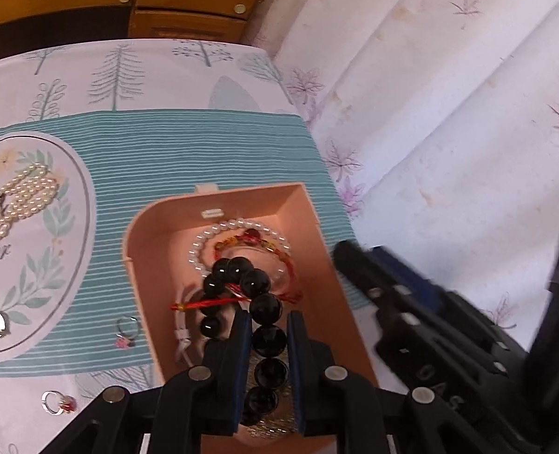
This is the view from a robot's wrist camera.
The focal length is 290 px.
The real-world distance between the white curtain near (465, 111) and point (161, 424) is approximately 35.0 centimeters.
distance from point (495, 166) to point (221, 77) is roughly 32.6 centimeters
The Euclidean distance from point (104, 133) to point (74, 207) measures 8.1 centimeters.
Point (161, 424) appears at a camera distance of 5.2 centimeters.
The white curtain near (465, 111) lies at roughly 24.6 centimeters from the camera.
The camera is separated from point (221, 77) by 31.3 centimeters.
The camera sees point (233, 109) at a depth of 29.3 centimeters.
